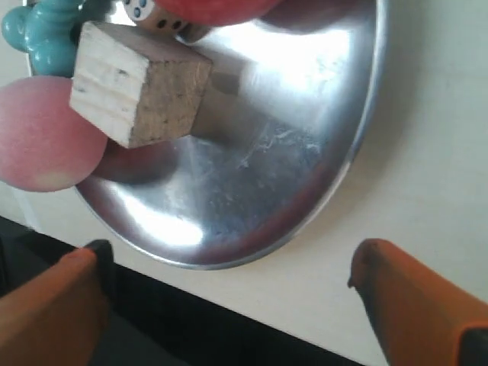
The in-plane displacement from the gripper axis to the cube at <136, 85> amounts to 0.05 m left and 0.04 m up.
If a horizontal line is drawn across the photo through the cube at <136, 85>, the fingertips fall below it.
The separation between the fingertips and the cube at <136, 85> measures 0.11 m.
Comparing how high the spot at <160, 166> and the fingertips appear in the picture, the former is higher.
